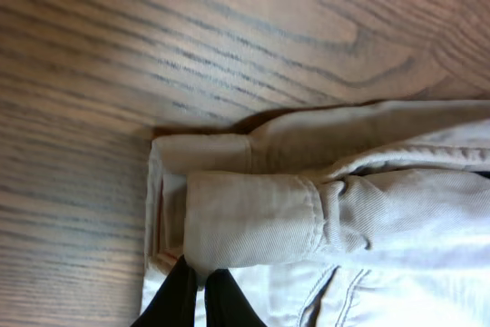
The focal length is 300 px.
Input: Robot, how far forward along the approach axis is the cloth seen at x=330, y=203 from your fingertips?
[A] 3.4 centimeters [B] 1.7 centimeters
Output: [A]
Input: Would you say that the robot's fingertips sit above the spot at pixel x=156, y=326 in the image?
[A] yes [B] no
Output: [A]
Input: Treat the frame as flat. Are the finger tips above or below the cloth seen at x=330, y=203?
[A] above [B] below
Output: [B]
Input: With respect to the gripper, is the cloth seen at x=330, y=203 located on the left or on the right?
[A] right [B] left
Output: [A]
